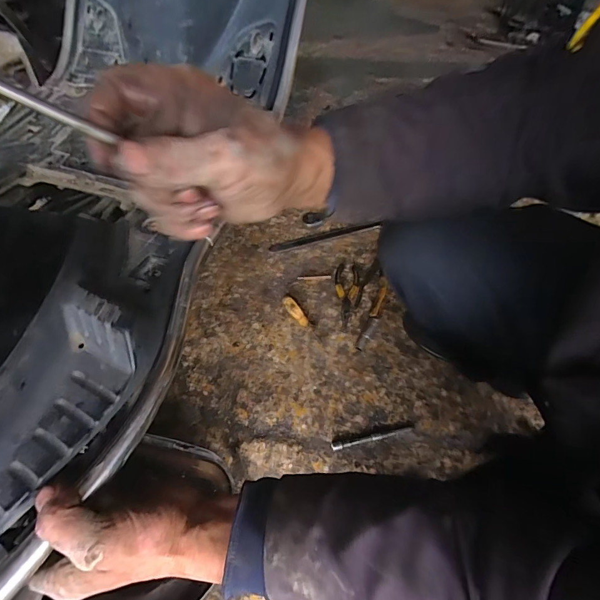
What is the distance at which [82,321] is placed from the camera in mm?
308

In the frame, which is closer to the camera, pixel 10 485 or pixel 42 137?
pixel 10 485

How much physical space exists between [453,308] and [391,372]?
33.6cm

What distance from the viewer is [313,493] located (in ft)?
0.91

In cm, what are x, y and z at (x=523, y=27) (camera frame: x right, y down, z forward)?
(89.8, -109.4, 151.7)

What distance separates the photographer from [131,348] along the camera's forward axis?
0.945ft

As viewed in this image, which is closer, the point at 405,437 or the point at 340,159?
the point at 340,159

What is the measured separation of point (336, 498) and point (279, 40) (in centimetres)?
67.3

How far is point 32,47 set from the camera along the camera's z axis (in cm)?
105.1

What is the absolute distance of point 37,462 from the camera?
0.786 ft

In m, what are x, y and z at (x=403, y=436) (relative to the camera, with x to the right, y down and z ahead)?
(0.189, 0.249, 0.659)

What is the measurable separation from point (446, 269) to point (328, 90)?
1.09 metres

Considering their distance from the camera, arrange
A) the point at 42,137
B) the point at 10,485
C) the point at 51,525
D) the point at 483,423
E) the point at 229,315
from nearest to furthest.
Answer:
the point at 51,525 → the point at 10,485 → the point at 42,137 → the point at 483,423 → the point at 229,315

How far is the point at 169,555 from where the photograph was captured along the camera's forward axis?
0.756 feet

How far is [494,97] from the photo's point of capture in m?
0.27

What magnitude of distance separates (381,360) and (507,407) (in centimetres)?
24.8

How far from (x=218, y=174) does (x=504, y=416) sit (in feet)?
2.36

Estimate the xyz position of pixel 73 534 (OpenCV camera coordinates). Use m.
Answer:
(-0.132, 0.137, 0.207)

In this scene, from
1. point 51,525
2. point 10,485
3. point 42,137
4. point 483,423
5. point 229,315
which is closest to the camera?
point 51,525

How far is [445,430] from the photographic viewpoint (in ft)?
2.19

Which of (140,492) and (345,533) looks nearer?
(345,533)

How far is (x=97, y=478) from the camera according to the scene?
9.68 inches

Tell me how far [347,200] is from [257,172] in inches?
3.59
